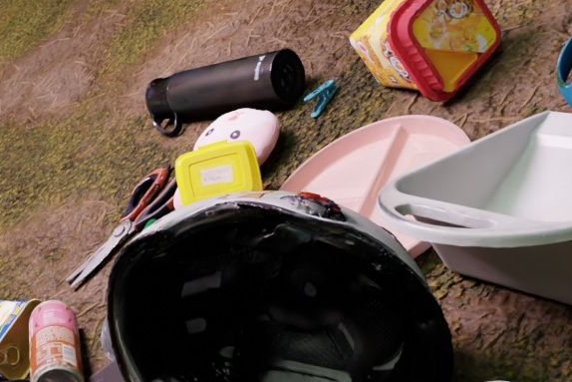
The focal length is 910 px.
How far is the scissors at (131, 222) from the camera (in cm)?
119.0
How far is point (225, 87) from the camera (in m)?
1.198
